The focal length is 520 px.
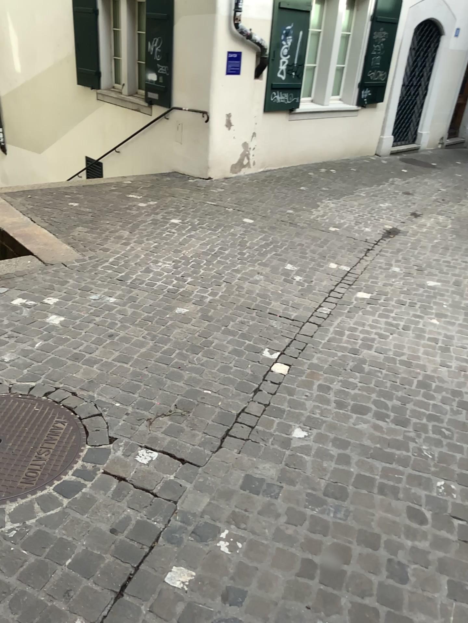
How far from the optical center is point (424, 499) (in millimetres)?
2158

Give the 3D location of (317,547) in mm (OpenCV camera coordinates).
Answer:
(305, 884, 1878)

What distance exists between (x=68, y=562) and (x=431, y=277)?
393 centimetres

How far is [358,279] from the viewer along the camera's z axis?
456 cm

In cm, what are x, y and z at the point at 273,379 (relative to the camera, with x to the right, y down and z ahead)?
(23, 44, 300)

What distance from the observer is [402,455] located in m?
2.42

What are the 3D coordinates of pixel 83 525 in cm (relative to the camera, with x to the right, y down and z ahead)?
(-54, 80, 187)

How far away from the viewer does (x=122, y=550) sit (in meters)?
1.80

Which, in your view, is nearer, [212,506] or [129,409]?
[212,506]

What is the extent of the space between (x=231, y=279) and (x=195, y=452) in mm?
2165

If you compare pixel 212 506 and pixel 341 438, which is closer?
pixel 212 506

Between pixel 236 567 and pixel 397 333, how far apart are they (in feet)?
7.59

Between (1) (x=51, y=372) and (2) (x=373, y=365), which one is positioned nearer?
(1) (x=51, y=372)

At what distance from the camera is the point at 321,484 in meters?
2.20

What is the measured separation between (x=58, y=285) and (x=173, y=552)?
8.50ft

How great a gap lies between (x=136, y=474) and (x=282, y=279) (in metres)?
2.59

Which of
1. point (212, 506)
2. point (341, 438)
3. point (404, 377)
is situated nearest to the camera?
point (212, 506)

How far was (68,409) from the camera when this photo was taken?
251 centimetres

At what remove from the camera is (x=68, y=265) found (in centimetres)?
430

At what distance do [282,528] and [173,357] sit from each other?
4.46ft

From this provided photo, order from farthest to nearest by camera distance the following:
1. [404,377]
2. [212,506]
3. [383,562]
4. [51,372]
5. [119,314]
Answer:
[119,314] > [404,377] > [51,372] > [212,506] > [383,562]

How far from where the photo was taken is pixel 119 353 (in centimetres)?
306

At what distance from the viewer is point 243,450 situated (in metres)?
2.39
